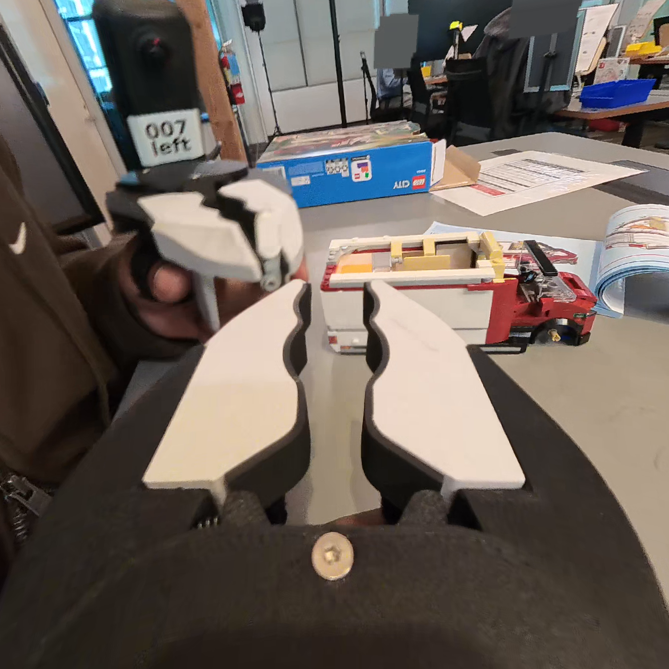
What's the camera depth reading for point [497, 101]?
186.8 centimeters.
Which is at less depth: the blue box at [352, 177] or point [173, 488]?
Point [173, 488].
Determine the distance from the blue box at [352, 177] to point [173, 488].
54.3 centimeters.
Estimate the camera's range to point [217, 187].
19.8 centimeters.
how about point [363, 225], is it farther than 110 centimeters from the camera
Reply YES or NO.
NO.
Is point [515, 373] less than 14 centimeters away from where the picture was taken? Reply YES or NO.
NO.
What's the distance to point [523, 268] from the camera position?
25.1 centimeters.
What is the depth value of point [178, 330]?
24.0 centimeters.
